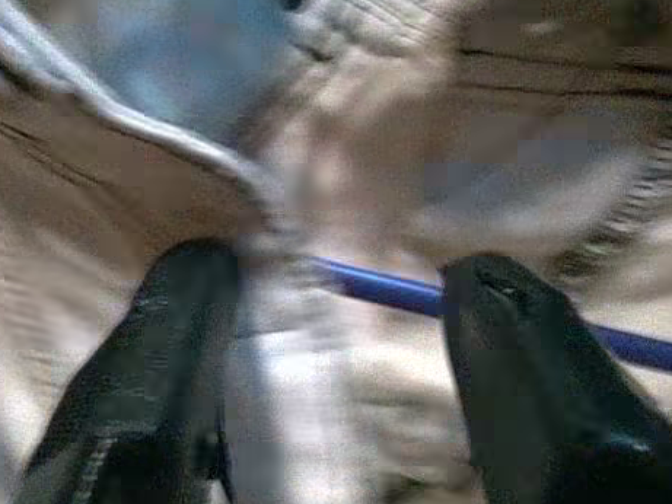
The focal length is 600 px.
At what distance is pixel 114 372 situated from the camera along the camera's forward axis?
0.208 feet

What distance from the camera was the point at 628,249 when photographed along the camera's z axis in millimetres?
126

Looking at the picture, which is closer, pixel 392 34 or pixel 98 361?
pixel 98 361

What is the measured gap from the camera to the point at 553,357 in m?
0.071

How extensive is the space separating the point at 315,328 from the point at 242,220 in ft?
0.076

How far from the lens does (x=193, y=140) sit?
8.6cm

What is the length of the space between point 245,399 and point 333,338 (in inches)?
0.83

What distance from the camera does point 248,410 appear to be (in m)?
0.109

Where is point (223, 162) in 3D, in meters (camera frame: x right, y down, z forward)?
(-0.017, -0.014, 0.088)

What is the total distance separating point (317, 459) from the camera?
0.107 m

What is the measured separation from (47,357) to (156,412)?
2.65 inches

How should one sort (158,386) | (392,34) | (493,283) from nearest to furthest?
1. (158,386)
2. (493,283)
3. (392,34)

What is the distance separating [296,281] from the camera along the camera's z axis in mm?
102

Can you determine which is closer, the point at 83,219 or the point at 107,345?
the point at 107,345

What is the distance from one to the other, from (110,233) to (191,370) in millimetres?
46

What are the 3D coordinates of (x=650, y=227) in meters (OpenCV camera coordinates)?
(0.064, -0.005, 0.125)

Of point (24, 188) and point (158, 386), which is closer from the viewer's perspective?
point (158, 386)

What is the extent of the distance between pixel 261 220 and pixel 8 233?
0.173 feet

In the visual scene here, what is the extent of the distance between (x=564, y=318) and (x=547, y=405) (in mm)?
14

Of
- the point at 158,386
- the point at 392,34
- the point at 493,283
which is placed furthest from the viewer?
the point at 392,34

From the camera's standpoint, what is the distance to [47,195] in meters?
0.101

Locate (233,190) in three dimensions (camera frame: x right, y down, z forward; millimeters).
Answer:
(-16, -10, 92)

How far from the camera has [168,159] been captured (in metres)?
0.088
